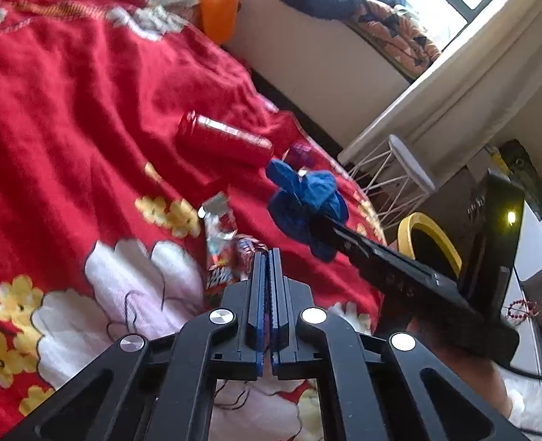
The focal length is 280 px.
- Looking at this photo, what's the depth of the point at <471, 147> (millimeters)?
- 1165 mm
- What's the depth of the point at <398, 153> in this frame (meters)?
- 1.072 m
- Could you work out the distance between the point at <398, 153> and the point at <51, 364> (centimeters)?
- 121.8 cm
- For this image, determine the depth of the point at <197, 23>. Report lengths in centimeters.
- 113.1 cm
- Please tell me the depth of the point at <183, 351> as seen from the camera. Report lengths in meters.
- 0.065 m
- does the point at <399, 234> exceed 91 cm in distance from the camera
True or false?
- false
